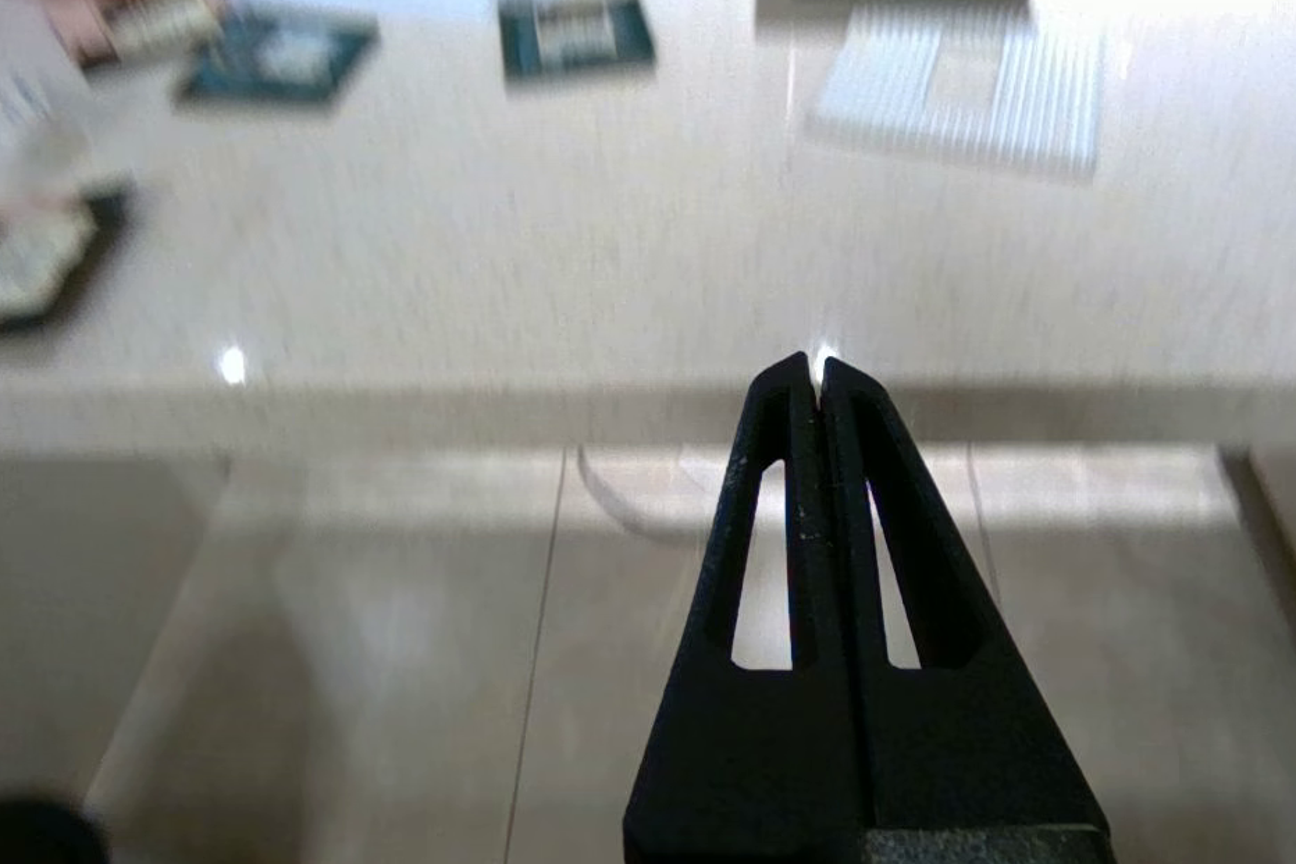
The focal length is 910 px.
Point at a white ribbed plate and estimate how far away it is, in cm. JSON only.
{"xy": [1031, 123], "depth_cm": 39.8}
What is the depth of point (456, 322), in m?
0.31
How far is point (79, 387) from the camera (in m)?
0.29
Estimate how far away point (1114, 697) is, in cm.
107.9
